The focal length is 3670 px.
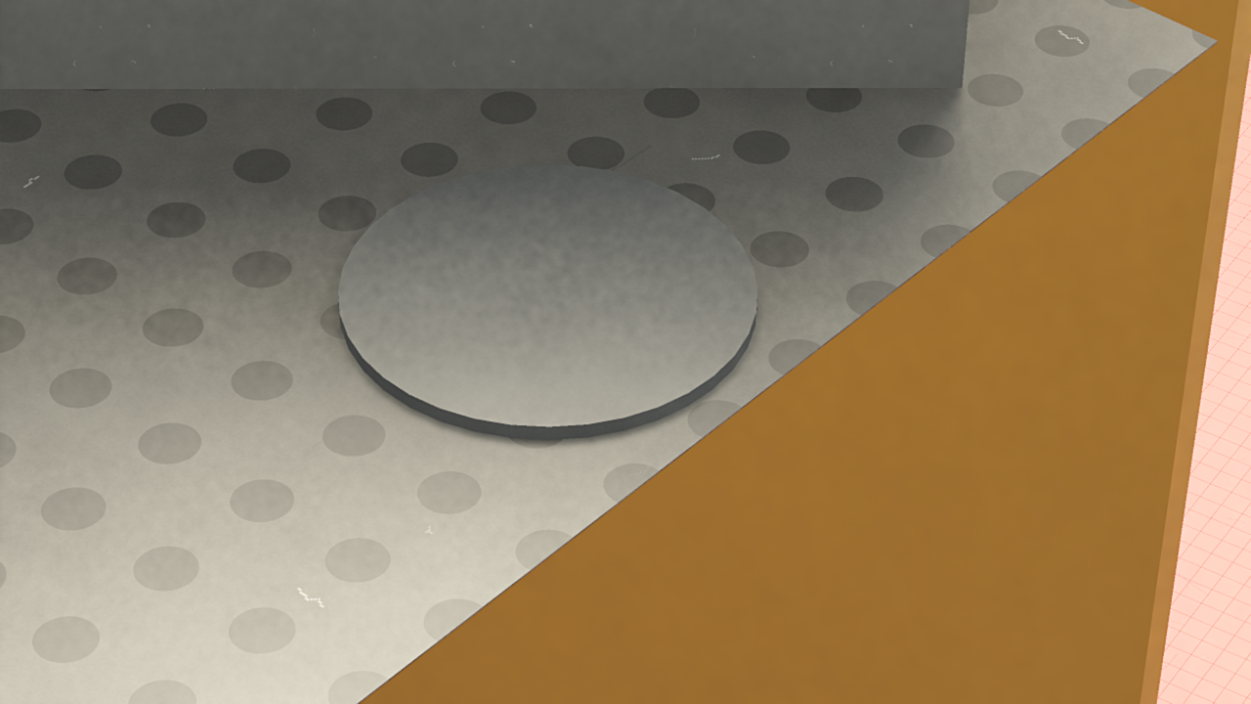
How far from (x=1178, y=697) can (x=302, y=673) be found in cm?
138.4

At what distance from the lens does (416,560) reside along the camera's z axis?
0.81m

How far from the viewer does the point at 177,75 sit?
0.95m

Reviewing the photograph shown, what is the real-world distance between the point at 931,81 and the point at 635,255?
109 mm

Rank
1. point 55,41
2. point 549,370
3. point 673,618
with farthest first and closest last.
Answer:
point 673,618
point 55,41
point 549,370

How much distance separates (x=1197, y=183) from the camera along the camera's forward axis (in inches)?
55.61

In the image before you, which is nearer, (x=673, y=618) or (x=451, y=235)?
(x=451, y=235)

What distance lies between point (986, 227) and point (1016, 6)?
50.6cm

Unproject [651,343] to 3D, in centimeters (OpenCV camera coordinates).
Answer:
(0.6, -0.2, 86.6)

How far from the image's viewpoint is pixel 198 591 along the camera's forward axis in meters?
0.81

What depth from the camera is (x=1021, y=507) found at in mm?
1562

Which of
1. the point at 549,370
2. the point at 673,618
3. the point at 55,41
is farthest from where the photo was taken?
the point at 673,618

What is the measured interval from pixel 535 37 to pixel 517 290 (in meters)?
0.09

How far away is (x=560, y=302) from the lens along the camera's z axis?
0.88 m

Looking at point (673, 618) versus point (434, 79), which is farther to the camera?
point (673, 618)

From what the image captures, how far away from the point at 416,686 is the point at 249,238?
1.00m

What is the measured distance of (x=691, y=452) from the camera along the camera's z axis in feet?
5.45

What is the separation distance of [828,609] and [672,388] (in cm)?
82.5

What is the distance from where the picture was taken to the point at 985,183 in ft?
3.03

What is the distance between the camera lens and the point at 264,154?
929 mm

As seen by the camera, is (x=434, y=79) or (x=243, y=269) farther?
(x=434, y=79)

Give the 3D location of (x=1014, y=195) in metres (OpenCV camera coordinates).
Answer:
(0.097, -0.039, 0.919)

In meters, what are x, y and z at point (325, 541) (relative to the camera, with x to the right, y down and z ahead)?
(-0.067, 0.042, 0.817)
